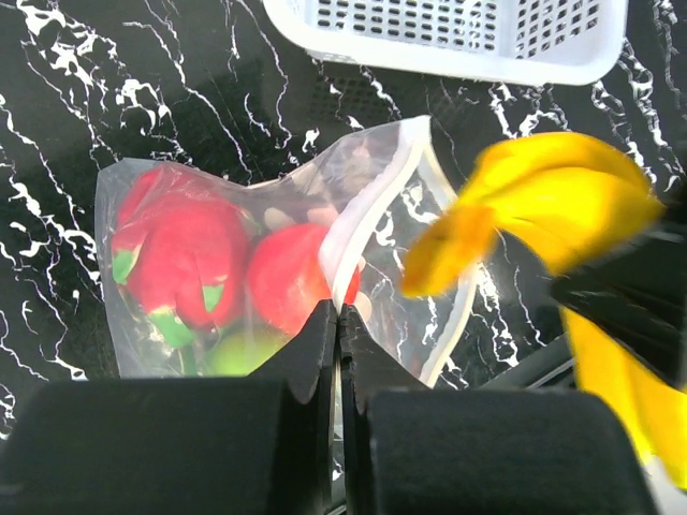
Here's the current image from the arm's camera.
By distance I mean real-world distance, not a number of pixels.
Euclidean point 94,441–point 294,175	347 mm
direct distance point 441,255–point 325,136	229 mm
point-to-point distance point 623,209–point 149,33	365 mm
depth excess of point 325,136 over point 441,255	193 mm
